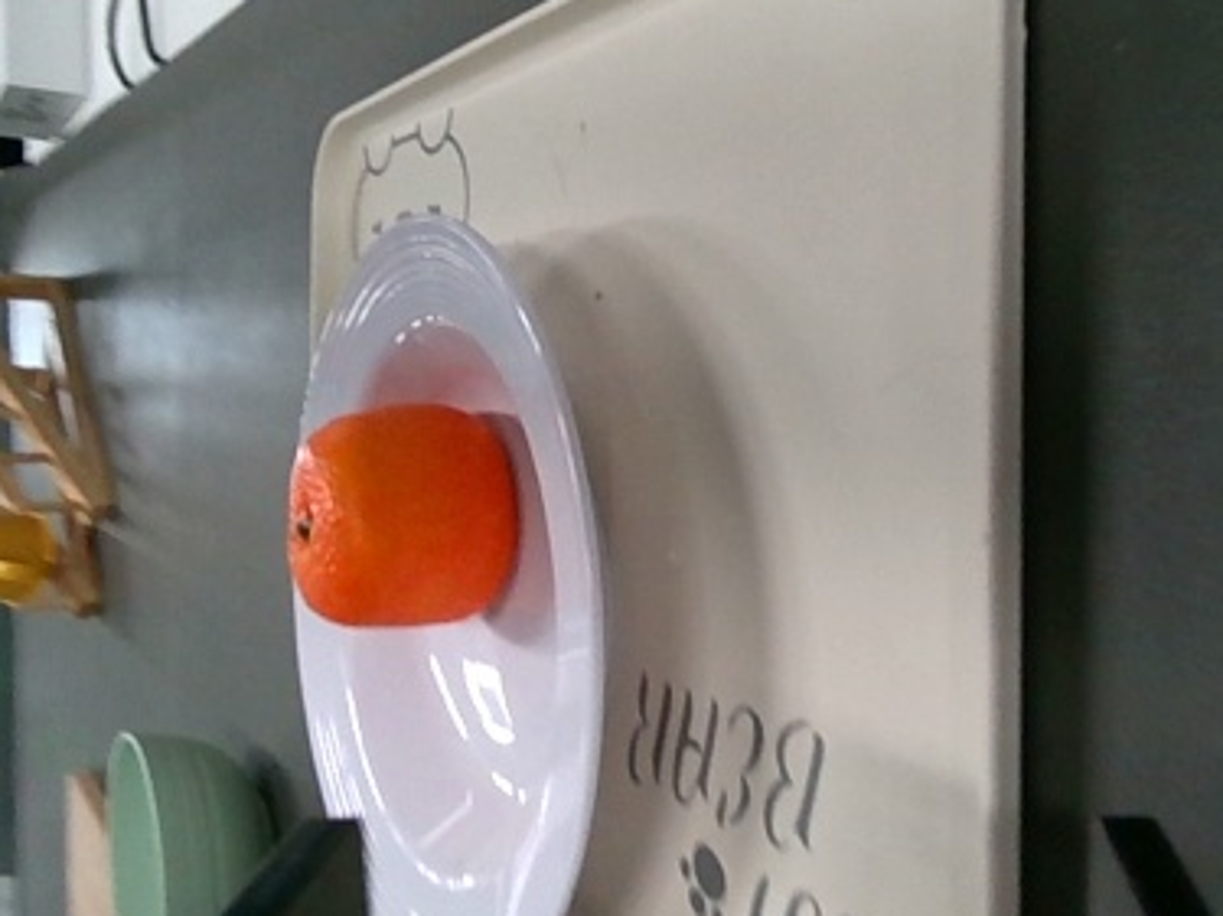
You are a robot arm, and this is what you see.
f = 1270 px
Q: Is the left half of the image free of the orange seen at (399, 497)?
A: No.
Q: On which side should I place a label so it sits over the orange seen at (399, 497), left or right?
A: Left.
